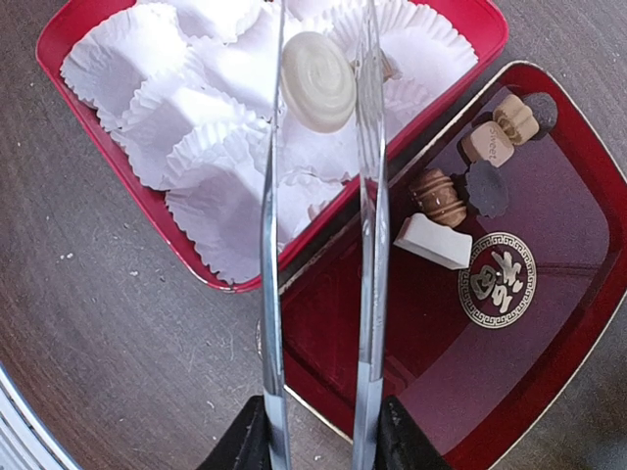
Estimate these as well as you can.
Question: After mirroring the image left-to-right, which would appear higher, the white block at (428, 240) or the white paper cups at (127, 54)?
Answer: The white paper cups

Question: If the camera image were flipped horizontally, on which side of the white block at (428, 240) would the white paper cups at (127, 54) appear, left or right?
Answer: Right

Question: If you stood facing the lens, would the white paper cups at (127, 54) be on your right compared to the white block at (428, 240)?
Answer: Yes

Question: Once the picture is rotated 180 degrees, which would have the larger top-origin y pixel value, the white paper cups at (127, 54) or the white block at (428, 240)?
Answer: The white paper cups

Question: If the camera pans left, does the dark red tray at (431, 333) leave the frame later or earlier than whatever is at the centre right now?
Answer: Earlier

